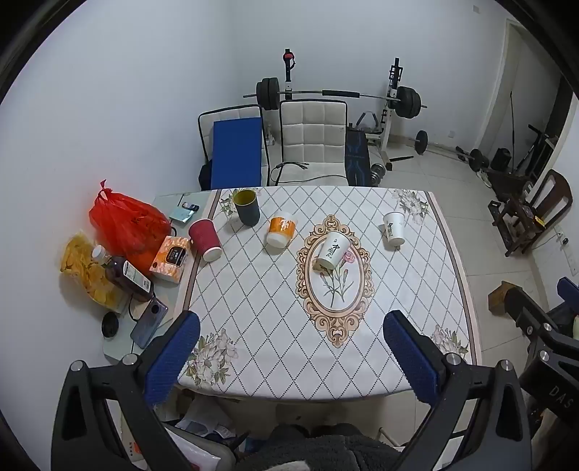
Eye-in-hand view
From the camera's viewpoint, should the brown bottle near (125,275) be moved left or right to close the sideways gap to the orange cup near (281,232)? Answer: Right.
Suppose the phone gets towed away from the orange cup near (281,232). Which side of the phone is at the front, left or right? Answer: Left.
